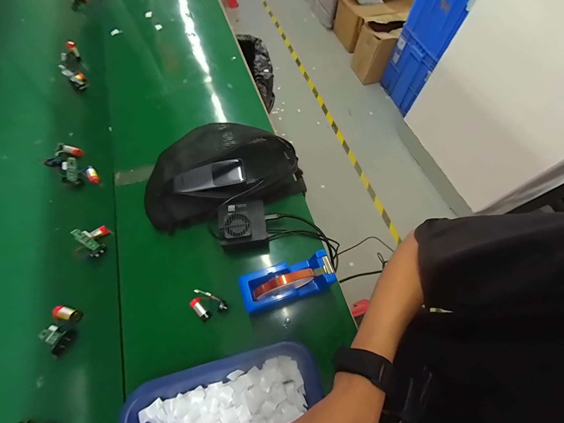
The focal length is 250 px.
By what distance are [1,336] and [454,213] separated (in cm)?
164.0

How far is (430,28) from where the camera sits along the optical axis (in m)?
1.258

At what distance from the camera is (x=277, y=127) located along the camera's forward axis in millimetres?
1524

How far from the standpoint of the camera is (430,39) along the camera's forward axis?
1279 mm

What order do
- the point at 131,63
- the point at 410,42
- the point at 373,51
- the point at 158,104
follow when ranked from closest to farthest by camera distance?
the point at 131,63
the point at 158,104
the point at 410,42
the point at 373,51

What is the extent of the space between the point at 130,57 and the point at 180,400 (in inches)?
43.96

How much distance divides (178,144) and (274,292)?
296 mm

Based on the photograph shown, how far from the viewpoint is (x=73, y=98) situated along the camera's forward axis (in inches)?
24.01

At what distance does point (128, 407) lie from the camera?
1.011 ft

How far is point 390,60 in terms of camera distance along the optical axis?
1.559 meters

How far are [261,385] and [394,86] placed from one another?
1.798m

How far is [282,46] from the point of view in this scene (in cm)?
185.9

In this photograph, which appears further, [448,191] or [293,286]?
[448,191]

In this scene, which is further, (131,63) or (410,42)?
(410,42)

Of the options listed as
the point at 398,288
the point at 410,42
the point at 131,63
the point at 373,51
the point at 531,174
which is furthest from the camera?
the point at 373,51

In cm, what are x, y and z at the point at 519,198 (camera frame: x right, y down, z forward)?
(121.8, -6.4, 128.6)

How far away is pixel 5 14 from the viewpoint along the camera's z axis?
2.565ft

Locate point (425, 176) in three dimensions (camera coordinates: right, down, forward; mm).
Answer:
(799, -195, 1400)

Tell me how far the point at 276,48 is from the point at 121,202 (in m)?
1.833

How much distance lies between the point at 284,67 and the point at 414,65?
82.6 cm

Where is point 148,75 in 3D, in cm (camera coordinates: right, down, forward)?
(-53.4, -54.5, 100.2)

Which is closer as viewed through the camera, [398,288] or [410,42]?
[398,288]

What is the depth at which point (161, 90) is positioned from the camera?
104.9 centimetres
